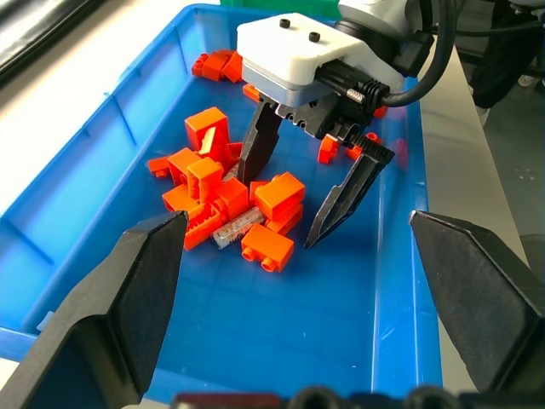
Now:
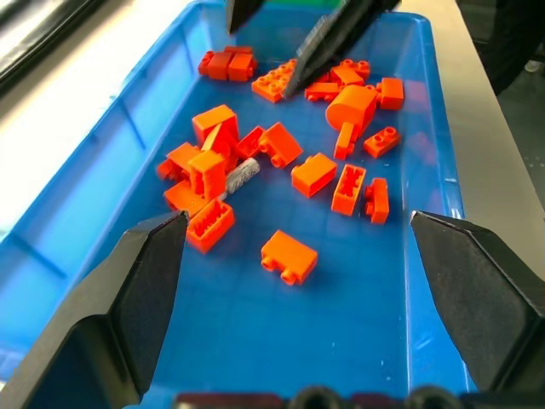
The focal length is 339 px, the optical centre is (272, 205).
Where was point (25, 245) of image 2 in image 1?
[15, 231]
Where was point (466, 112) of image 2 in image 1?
[447, 122]
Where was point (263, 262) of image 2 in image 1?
[244, 253]
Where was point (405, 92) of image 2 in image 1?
hidden
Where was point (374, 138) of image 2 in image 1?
hidden
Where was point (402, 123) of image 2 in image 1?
[384, 130]
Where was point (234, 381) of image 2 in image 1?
[209, 366]
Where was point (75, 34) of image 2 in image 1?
[74, 32]
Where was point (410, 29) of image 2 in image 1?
hidden
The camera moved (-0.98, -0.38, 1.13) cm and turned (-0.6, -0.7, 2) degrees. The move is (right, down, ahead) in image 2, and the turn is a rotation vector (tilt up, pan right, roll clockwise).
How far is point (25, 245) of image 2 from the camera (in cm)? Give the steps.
Same point in image 1: (15, 231)
Lens distortion: small
Without the rotation = (15, 231) rotated by (0.6, 0.7, -2) degrees = (23, 236)
Shift in y = 236 − 245 = -9 px, too small to triangulate
Estimated depth ≈ 17.2 cm
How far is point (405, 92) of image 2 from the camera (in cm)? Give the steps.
Same point in image 1: hidden, so can't triangulate
Estimated depth ≈ 29.3 cm
